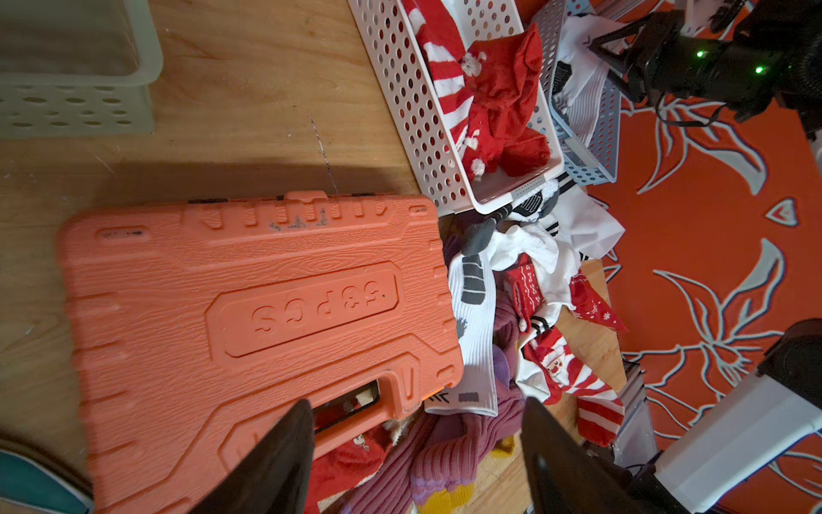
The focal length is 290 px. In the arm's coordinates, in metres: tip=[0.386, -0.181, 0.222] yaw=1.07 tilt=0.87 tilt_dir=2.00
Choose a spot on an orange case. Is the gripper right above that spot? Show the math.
Orange case: at (238, 307)
Spot straight below the gripper: (303, 355)
Error right in the picture ≈ -0.044 m
Error up in the picture ≈ 0.033 m
Picture right, in the arm's axes = (cos(yaw), sin(yaw)) = (cos(1.07), sin(1.07)) = (0.480, 0.877)
Picture up, in the arm's axes = (-sin(yaw), cos(yaw)) = (-0.877, 0.480)
Move = error right × picture right + error up × picture up = -0.044 × (0.480, 0.877) + 0.033 × (-0.877, 0.480) = (-0.050, -0.023) m
New position = tip + move = (0.386, -0.181) + (-0.050, -0.023) = (0.336, -0.204) m
Distance to move = √((-0.050)² + (-0.023)²) = 0.055 m
Lined up (within 0.02 m)? 0.055 ≥ 0.02, so no
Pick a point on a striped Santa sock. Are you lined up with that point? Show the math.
Striped Santa sock: at (569, 377)
Spot straight below the gripper: (303, 355)
Error right in the picture ≈ 0.397 m
Error up in the picture ≈ -0.067 m
Picture right, in the arm's axes = (cos(yaw), sin(yaw)) = (cos(1.07), sin(1.07)) = (0.480, 0.877)
Picture up, in the arm's axes = (-sin(yaw), cos(yaw)) = (-0.877, 0.480)
Move = error right × picture right + error up × picture up = 0.397 × (0.480, 0.877) + (-0.067) × (-0.877, 0.480) = (0.249, 0.316) m
New position = tip + move = (0.386, -0.181) + (0.249, 0.316) = (0.635, 0.135) m
Distance to move = √(0.249² + 0.316²) = 0.402 m
Lined up (within 0.02 m)? 0.402 ≥ 0.02, so no
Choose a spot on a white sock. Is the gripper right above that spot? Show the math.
White sock: at (472, 286)
Spot straight below the gripper: (303, 355)
Error right in the picture ≈ 0.188 m
Error up in the picture ≈ 0.055 m
Picture right, in the arm's axes = (cos(yaw), sin(yaw)) = (cos(1.07), sin(1.07)) = (0.480, 0.877)
Picture up, in the arm's axes = (-sin(yaw), cos(yaw)) = (-0.877, 0.480)
Move = error right × picture right + error up × picture up = 0.188 × (0.480, 0.877) + 0.055 × (-0.877, 0.480) = (0.042, 0.191) m
New position = tip + move = (0.386, -0.181) + (0.042, 0.191) = (0.428, 0.010) m
Distance to move = √(0.042² + 0.191²) = 0.196 m
Lined up (within 0.02 m)? 0.196 ≥ 0.02, so no
